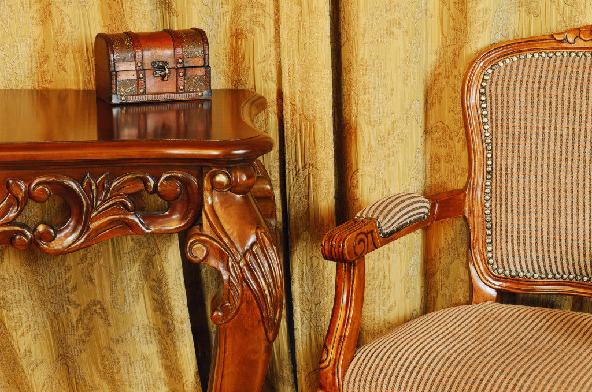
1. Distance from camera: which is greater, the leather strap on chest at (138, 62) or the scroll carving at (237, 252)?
leather strap on chest
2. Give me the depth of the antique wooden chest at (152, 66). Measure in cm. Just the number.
196
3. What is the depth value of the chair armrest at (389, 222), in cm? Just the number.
178
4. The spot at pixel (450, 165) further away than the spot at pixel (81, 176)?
Yes
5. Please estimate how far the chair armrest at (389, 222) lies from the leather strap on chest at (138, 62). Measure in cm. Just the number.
65
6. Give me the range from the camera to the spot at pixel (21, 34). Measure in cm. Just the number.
221
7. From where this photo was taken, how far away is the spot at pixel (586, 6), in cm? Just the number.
203
